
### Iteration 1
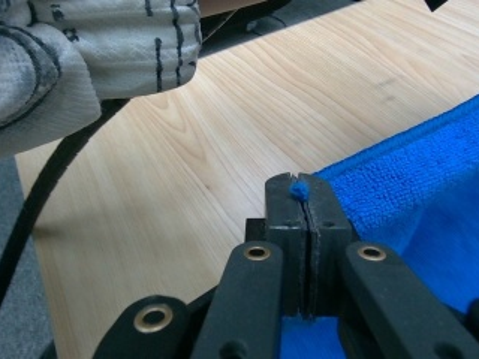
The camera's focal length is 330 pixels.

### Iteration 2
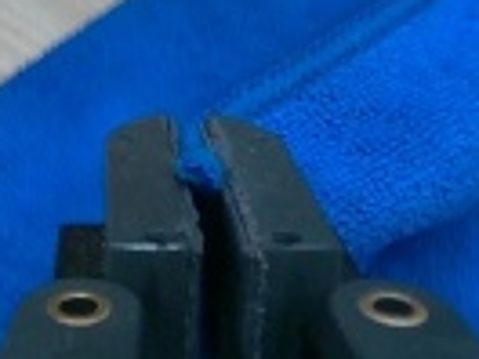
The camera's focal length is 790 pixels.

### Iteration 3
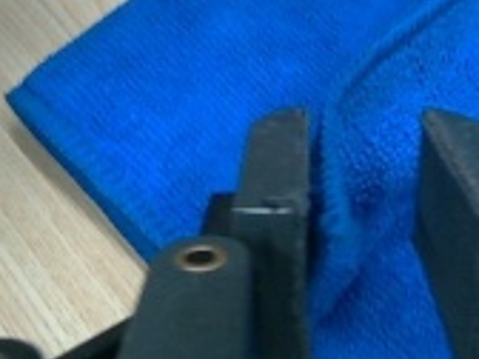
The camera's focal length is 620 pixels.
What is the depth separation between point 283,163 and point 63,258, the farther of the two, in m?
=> 0.069
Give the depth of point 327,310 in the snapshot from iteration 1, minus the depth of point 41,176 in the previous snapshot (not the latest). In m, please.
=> -0.088
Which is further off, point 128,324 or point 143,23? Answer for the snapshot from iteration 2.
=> point 143,23
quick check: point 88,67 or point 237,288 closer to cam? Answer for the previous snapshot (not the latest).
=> point 237,288
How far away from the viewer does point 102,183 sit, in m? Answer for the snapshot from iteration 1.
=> 0.254
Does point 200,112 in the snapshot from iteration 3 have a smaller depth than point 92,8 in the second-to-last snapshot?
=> yes
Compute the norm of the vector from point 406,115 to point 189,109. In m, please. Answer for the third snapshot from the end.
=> 0.192
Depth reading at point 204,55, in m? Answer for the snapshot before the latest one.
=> 0.185
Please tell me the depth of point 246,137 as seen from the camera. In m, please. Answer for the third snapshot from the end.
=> 0.272
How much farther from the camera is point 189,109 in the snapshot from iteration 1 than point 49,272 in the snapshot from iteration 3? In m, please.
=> 0.148
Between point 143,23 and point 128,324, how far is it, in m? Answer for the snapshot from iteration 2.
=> 0.131
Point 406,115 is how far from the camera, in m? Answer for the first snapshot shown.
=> 0.268
